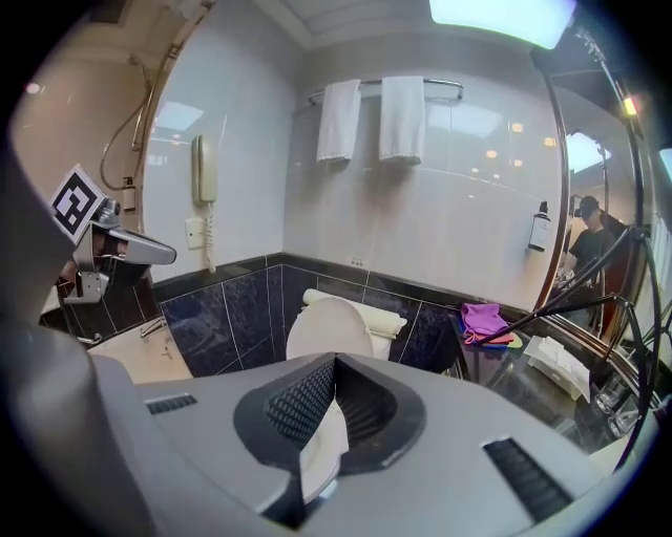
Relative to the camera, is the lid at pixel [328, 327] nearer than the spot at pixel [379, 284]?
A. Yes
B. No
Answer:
A
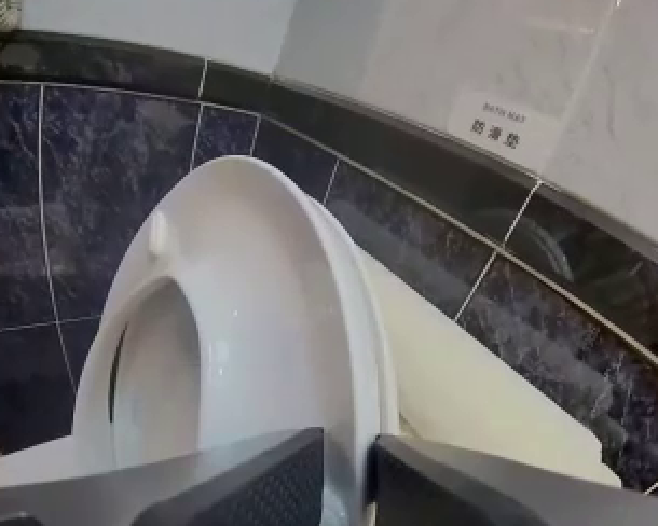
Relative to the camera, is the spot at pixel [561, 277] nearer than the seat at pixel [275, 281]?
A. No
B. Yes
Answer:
A
